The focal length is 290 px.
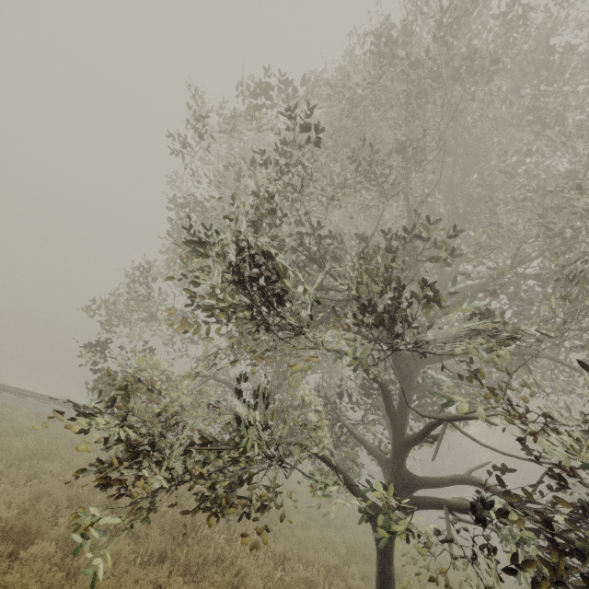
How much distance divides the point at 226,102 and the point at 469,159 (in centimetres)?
700

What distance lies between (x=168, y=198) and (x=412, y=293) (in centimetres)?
777

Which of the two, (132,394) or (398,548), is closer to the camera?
(398,548)

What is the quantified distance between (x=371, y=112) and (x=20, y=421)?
16248 mm

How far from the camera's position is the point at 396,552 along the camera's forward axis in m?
12.6

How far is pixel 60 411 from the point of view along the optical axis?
3.78 meters

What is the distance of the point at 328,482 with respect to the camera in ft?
18.0

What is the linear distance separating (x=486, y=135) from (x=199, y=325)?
28.5 feet

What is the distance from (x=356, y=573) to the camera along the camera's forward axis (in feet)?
27.1

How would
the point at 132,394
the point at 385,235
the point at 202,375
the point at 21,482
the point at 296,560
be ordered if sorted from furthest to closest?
1. the point at 202,375
2. the point at 296,560
3. the point at 21,482
4. the point at 385,235
5. the point at 132,394

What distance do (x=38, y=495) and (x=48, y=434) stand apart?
19.6 feet

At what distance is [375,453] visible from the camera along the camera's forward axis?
676 cm

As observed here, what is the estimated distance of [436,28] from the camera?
565 centimetres

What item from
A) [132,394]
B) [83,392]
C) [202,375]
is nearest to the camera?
[132,394]

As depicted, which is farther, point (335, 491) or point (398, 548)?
point (335, 491)

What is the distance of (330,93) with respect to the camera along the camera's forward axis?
743 cm

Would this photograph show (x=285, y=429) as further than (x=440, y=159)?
No

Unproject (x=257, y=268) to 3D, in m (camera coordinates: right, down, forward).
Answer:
(-0.42, -0.30, 3.32)

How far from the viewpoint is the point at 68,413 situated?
51.8ft

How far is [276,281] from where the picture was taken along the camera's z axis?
135 inches

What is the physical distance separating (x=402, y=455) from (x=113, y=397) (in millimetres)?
5528

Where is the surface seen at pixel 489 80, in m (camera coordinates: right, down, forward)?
(4.01, -4.41, 6.07)

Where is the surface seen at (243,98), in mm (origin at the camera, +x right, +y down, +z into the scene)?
(-1234, -4726, 7117)
